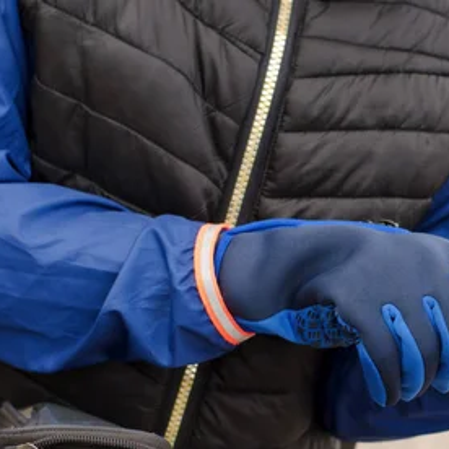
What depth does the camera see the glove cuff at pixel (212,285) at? About 1.28 metres
